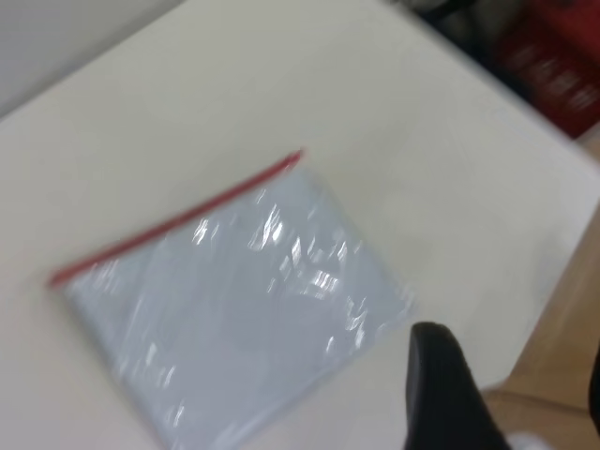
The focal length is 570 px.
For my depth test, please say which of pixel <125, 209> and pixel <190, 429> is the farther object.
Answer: pixel <125, 209>
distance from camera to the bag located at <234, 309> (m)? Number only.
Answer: 0.578
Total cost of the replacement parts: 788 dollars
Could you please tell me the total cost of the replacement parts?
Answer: The total cost of the replacement parts is 788 dollars.
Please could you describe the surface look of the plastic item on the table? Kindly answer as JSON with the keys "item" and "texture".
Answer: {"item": "plastic bag", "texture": "shiny and slightly wrinkled, with bright light reflections"}
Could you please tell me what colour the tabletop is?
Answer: The tabletop is an off-white colour.
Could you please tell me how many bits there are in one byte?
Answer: Eight bits
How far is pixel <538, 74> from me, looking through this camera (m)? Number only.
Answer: 1.608
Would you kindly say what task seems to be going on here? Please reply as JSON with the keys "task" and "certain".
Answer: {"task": "possibly reaching for or handling the flat plastic bag on the table", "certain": false}
